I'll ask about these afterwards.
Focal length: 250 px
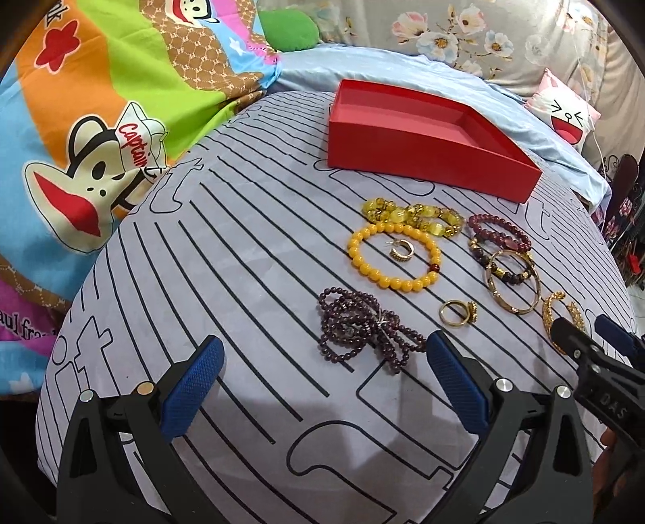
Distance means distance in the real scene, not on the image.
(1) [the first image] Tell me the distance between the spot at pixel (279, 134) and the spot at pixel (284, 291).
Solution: about 8.6 inches
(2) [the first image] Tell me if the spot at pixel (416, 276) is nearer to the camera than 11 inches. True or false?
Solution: true
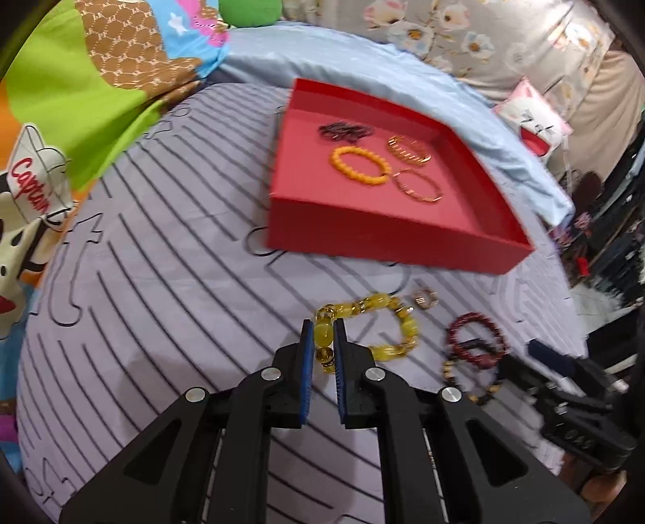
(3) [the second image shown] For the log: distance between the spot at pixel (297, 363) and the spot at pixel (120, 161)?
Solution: about 9.8 inches
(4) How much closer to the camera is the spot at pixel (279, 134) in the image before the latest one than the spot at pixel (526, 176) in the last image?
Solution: 8.2 inches
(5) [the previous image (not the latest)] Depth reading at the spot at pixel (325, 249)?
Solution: about 6.6 inches
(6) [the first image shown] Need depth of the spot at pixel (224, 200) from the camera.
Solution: about 7.6 inches
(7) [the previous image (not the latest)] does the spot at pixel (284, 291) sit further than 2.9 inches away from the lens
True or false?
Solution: true
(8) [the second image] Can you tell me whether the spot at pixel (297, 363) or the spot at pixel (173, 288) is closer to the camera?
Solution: the spot at pixel (297, 363)
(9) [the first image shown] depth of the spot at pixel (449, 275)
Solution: about 6.2 inches
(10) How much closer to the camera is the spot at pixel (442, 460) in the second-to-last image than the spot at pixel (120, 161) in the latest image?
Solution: 3.3 inches
